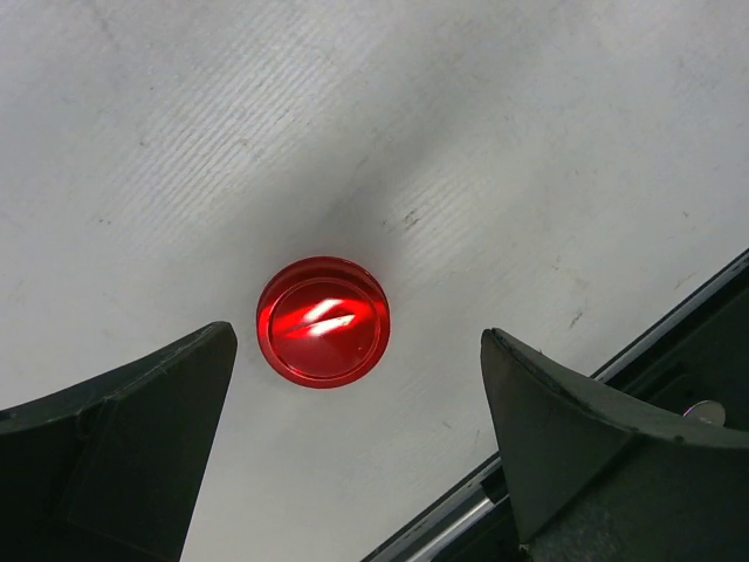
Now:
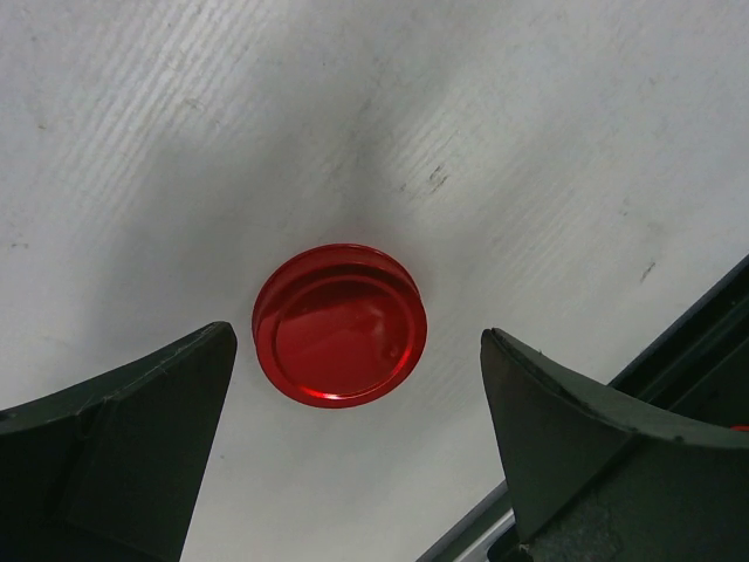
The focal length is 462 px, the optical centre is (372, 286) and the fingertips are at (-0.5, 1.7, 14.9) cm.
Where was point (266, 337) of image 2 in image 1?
[265, 319]
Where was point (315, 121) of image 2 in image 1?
[326, 166]
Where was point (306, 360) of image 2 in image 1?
[293, 342]
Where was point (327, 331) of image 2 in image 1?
[313, 321]
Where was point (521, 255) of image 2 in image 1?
[473, 288]
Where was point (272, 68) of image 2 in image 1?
[302, 126]
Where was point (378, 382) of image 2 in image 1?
[348, 370]
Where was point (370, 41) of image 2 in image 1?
[372, 118]
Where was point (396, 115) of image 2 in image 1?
[384, 170]
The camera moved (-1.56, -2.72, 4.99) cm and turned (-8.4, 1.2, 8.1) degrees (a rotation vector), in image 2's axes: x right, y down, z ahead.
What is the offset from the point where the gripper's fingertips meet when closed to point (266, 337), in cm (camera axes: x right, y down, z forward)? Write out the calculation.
Match in image 1: (265, 319)
Lens distortion: small
Without the rotation = (265, 319) rotated by (8.4, -1.2, -8.1) degrees = (256, 267)
Disparity in y = 267 - 337 = -70 px
Pixels from centre = 267 - 286 = -19 px
Depth = (focal length * move down - pixels from centre * move ahead) / disparity = (462 * (-2.72) - (-19) * 4.99) / (-70) = (-1256.64 - (-94.81)) / (-70) = -1161.83 / (-70) = 16.6 cm
Right of the camera = (x - centre x) * depth / focal length = (266 - 372) * 16.6 / 462 = -3.8 cm
Down from the camera = (y - centre y) * depth / focal length = (337 - 286) * 16.6 / 462 = 1.8 cm
Offset = (right, down, depth) - fingertips = (-3.8, 1.8, 16.6) - (-0.5, 1.7, 14.9) = (-3.3, 0.1, 1.7) cm
Between the fingers? maybe
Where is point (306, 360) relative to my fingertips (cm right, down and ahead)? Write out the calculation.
Match in image 1: (293, 342)
Lens distortion: small
Without the rotation = (293, 342) rotated by (8.4, -1.2, -8.1) degrees = (288, 285)
Disparity in y = 285 - 360 = -75 px
Pixels from centre = 285 - 286 = -1 px
Depth = (focal length * move down - pixels from centre * move ahead) / disparity = (462 * (-2.72) - (-1) * 4.99) / (-75) = (-1256.64 - (-4.99)) / (-75) = -1251.65 / (-75) = 16.7 cm
Right of the camera = (x - centre x) * depth / focal length = (306 - 372) * 16.7 / 462 = -2.4 cm
Down from the camera = (y - centre y) * depth / focal length = (360 - 286) * 16.7 / 462 = 2.7 cm
Offset = (right, down, depth) - fingertips = (-2.4, 2.7, 16.7) - (-0.5, 1.7, 14.9) = (-1.9, 1.0, 1.8) cm
Between the fingers? no
